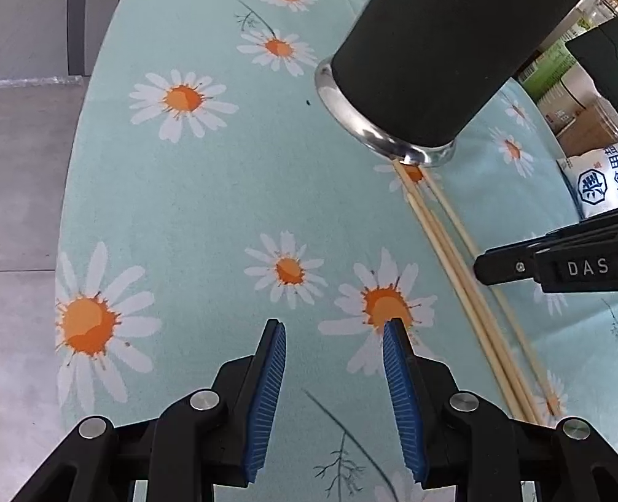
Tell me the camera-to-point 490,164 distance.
about 286 millimetres
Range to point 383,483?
about 139 millimetres
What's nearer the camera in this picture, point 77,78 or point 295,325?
point 295,325
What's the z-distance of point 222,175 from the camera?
about 183 millimetres
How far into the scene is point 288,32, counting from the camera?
about 270 millimetres
